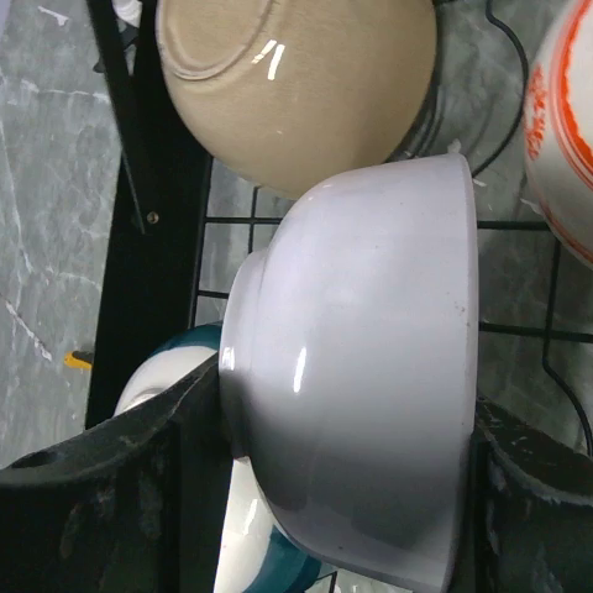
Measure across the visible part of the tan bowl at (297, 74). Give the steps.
Physical span: about 9.6 cm
Edge pixels: (172, 99), (423, 99)
Span in the image = 423 - 172 = 251 px
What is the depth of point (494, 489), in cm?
8.0
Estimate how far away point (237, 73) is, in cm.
18.1
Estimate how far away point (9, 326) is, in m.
0.420
